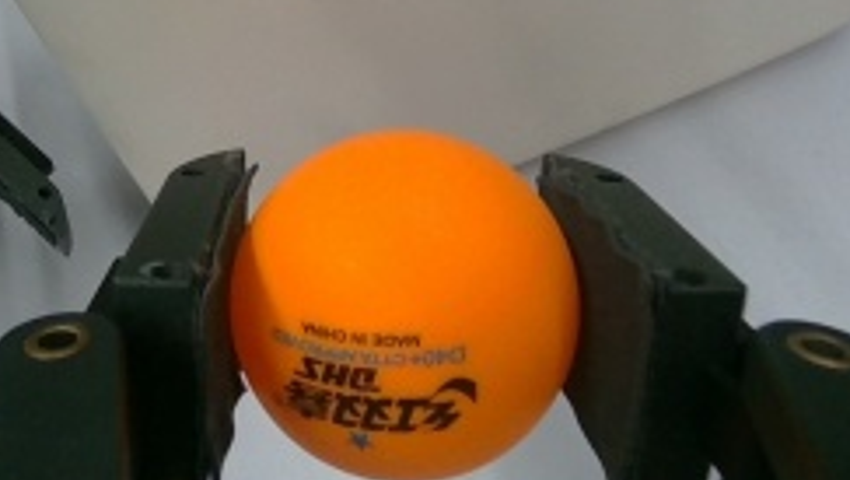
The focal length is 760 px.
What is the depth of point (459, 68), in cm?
18.0
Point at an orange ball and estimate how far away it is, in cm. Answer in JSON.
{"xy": [404, 303], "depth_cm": 6.5}
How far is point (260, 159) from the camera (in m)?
0.185
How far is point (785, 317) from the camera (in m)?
0.204
